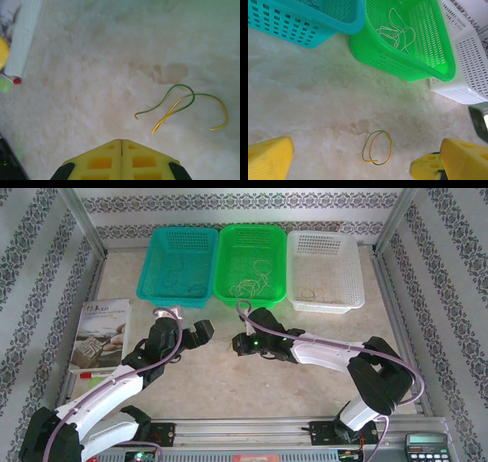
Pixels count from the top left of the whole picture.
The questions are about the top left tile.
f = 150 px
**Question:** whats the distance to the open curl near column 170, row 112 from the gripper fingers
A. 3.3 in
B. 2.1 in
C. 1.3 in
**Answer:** A

